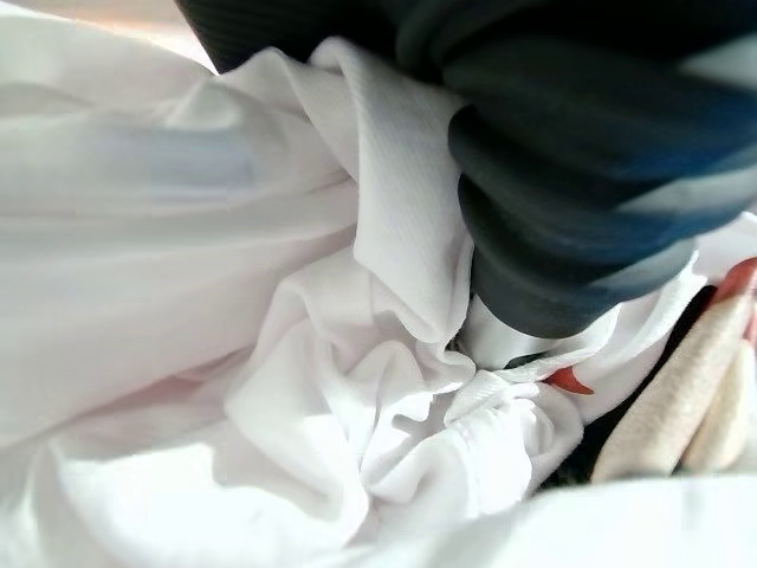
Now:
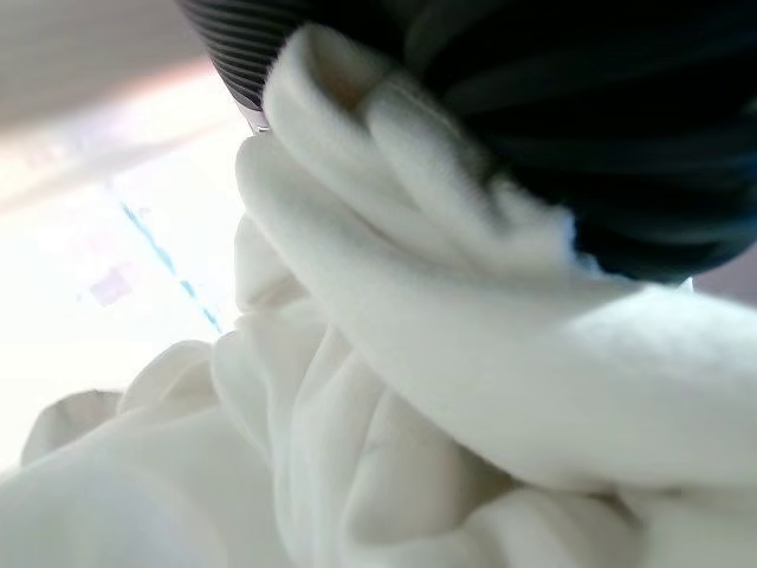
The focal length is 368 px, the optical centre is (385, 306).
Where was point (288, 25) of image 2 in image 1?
on the gripper
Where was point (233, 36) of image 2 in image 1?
on the gripper
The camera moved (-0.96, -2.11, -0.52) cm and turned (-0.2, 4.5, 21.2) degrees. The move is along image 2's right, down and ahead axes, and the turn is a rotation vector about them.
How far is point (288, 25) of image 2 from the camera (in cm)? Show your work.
Same point in image 1: it moves with the camera, so can't triangulate
Depth ~ 5.9 cm
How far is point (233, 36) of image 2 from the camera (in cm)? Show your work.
Same point in image 1: it moves with the camera, so can't triangulate
Depth ~ 6.6 cm
